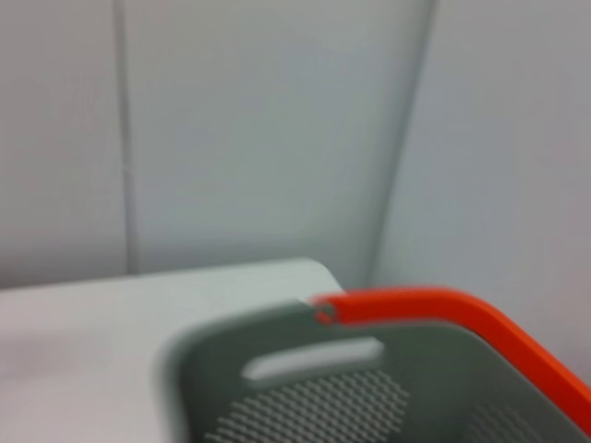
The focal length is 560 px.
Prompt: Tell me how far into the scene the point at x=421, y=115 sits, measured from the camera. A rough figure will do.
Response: Around 69 centimeters

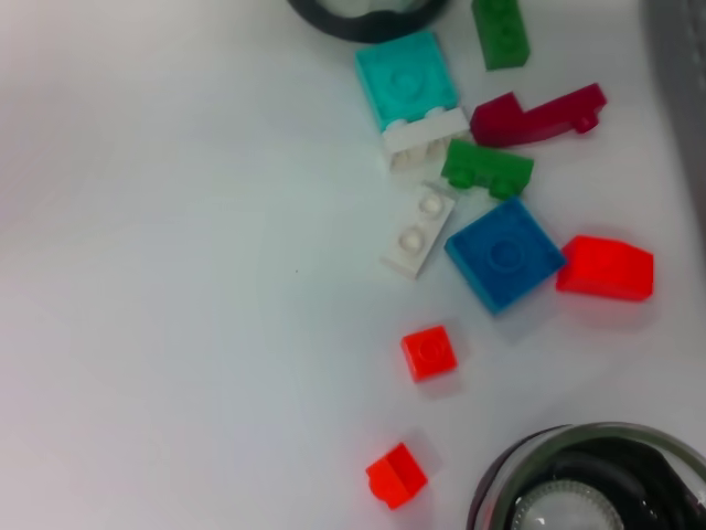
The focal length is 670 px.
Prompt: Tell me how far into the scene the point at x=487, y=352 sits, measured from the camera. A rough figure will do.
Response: Around 24 centimeters

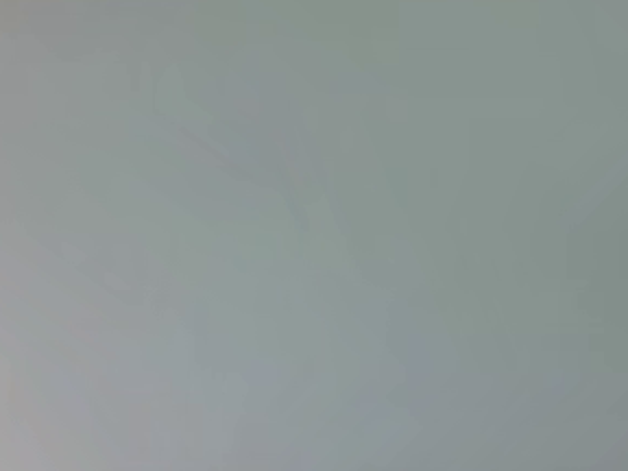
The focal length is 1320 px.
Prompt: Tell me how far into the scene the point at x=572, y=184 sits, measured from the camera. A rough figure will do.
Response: Around 20 centimeters

